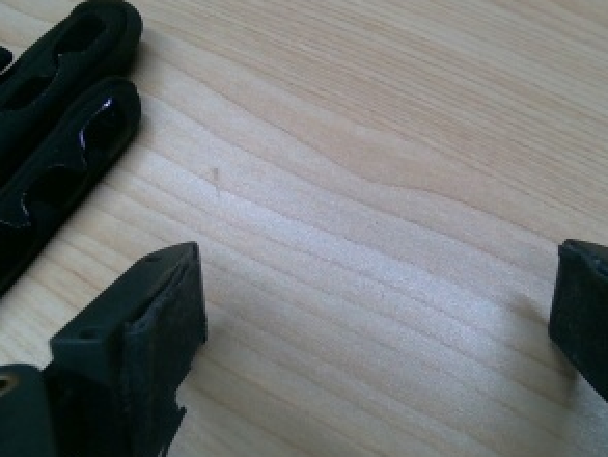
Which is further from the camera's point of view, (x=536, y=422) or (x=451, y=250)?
(x=451, y=250)

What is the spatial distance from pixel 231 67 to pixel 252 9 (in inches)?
1.19

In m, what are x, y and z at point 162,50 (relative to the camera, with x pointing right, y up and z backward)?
(-0.046, 0.059, -0.153)

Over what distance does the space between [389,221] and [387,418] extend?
4.8 centimetres

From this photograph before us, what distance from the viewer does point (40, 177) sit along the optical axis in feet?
0.376

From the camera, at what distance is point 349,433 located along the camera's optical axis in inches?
3.66

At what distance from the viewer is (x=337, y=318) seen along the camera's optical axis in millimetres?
105

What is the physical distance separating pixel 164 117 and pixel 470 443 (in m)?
0.119

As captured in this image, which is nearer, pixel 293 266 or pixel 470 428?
pixel 470 428

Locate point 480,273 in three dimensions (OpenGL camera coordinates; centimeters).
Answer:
(4.3, -1.1, -10.8)

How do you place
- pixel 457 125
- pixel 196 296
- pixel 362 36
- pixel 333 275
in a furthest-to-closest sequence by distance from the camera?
pixel 362 36
pixel 457 125
pixel 333 275
pixel 196 296

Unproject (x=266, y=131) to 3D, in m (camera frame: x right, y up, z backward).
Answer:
(-0.011, 0.028, -0.133)

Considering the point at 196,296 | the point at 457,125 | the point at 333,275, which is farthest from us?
the point at 457,125

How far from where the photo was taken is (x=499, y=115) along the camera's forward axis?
0.431 feet

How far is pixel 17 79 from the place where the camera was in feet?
0.412

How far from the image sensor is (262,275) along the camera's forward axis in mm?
111

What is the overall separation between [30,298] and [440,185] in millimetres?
107

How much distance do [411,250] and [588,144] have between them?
0.064 meters

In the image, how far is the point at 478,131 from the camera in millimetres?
129

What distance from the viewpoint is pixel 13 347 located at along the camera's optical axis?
10.7cm

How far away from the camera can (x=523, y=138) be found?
12.7cm

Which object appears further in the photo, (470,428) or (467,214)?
(467,214)

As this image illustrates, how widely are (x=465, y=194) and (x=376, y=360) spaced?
5.1 cm
